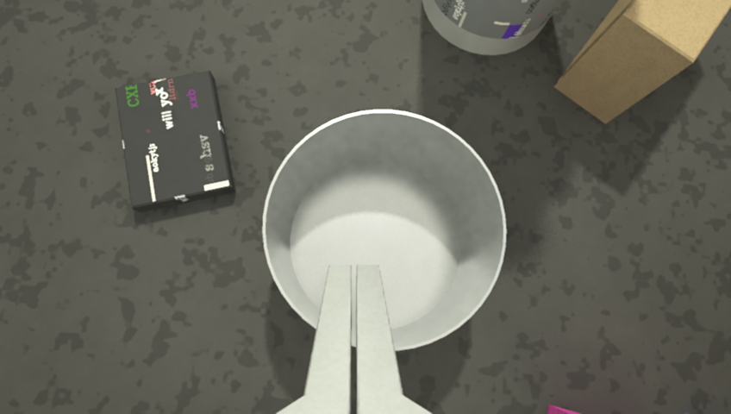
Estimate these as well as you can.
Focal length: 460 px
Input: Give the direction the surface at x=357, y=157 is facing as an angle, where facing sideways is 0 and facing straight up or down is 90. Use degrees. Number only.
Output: 12
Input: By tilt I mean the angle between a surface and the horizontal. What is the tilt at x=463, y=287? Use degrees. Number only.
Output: 83
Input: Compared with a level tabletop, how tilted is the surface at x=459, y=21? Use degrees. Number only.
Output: 89
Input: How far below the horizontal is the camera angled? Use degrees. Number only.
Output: 77
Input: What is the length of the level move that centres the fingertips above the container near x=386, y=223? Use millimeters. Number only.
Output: 30
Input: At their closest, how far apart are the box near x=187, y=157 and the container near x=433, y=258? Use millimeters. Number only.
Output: 28
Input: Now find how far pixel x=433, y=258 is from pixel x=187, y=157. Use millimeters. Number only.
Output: 120
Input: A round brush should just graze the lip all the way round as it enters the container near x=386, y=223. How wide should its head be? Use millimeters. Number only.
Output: 85
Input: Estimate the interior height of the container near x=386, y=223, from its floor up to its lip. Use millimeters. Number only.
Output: 46
